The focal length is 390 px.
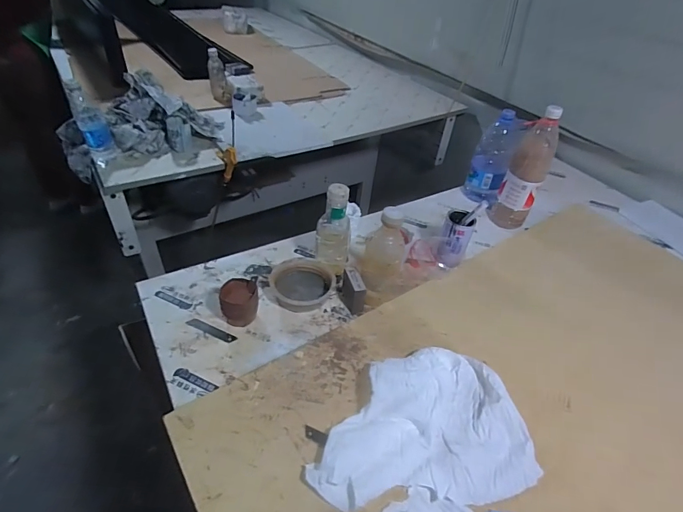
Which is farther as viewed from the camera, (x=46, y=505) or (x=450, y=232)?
(x=46, y=505)

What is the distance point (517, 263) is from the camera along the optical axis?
2.567ft

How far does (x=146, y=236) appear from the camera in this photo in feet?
5.25

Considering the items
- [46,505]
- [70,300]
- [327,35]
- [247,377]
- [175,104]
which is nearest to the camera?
[247,377]

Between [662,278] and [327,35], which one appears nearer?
[662,278]

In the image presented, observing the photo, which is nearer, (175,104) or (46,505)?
(175,104)

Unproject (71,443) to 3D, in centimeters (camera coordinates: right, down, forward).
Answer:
(-99.0, 68.6, 141.8)

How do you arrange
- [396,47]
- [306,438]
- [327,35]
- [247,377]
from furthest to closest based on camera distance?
1. [327,35]
2. [396,47]
3. [247,377]
4. [306,438]

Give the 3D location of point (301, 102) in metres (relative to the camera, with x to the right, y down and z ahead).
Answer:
(-0.158, -0.616, 1.551)

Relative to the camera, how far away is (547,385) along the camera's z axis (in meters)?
0.67

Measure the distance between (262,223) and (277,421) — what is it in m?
1.73

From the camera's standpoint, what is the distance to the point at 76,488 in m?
1.37

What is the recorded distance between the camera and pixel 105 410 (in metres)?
1.49

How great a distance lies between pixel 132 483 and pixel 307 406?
1225 mm

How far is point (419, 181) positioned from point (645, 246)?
1.32m

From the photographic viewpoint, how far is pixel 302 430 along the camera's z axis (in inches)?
22.84

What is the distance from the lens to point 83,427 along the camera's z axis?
4.751 ft

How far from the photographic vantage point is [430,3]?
173.6 centimetres

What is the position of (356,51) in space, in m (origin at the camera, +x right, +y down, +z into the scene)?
(0.082, -1.136, 2.153)

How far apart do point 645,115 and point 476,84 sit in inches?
23.99

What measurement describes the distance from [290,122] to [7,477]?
156.0 cm

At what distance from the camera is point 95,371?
4.948 ft

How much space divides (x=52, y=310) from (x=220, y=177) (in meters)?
1.18
